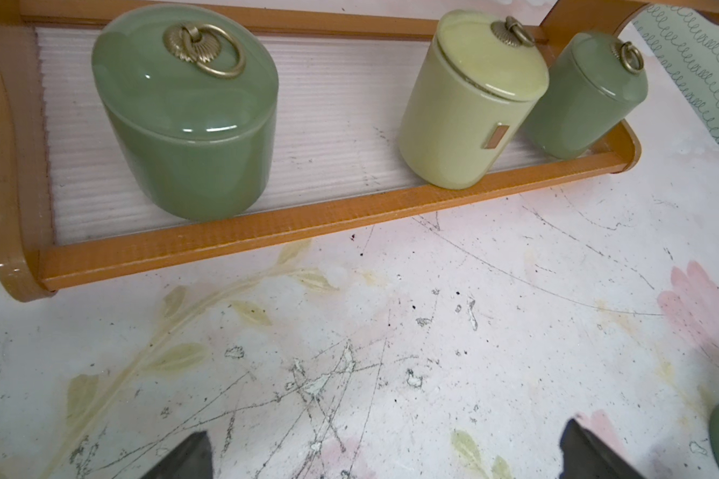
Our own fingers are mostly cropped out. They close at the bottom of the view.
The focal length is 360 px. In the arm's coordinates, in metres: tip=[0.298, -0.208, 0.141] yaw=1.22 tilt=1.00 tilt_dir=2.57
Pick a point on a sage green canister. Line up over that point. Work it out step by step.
Sage green canister: pixel (183, 71)
Going straight down, the gripper lands at: (315, 456)
Offset right in the picture ≈ -0.083 m
Offset up in the picture ≈ 0.130 m
Picture right, in the arm's axes = (cos(yaw), sin(yaw)) = (cos(1.22), sin(1.22)) = (0.344, 0.939)
Picture up, in the arm's axes = (-sin(yaw), cos(yaw)) = (-0.939, 0.344)
Move = offset right × picture right + offset up × picture up = -0.083 × (0.344, 0.939) + 0.130 × (-0.939, 0.344) = (-0.151, -0.033) m
Goal = tip + move = (0.298, -0.208) + (-0.151, -0.033) = (0.147, -0.241) m
Distance to move = √((-0.151)² + (-0.033)²) = 0.155 m
Lined up to begin with (within 0.02 m)? 0.155 ≥ 0.02, so no
